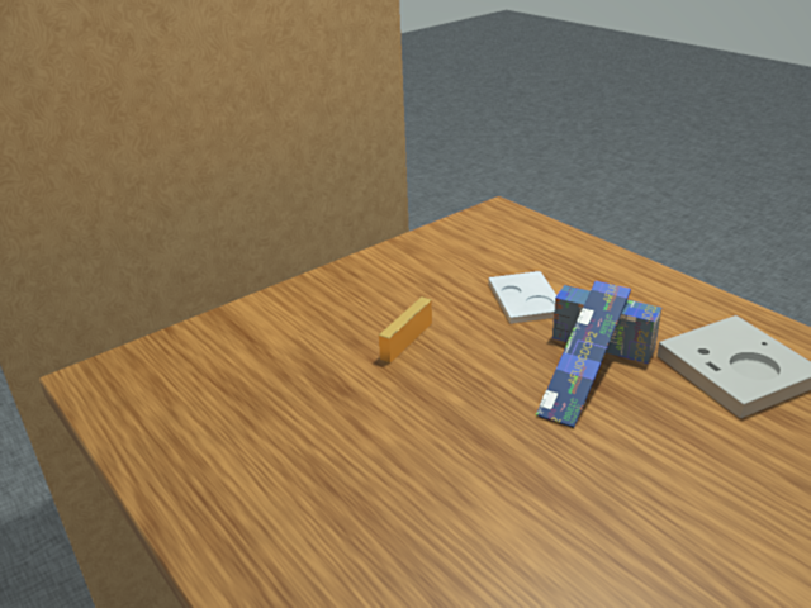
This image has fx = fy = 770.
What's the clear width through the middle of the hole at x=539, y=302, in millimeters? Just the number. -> 35
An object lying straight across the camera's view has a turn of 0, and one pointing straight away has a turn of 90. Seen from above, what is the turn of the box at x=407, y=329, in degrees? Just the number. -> 58
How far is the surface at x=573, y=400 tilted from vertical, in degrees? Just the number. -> 68
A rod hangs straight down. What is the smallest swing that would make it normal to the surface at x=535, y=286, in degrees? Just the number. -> 0
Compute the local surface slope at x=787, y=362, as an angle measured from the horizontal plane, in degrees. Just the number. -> 0
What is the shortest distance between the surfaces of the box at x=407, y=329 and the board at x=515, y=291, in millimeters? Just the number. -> 92
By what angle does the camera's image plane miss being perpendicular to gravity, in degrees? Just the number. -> 58
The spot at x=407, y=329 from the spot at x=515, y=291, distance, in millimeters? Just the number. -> 176
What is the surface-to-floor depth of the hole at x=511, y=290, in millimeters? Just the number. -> 4
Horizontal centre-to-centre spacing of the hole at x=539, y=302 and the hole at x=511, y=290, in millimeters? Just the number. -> 44
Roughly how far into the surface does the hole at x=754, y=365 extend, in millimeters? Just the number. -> 9
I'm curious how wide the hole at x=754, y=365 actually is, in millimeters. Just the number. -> 50
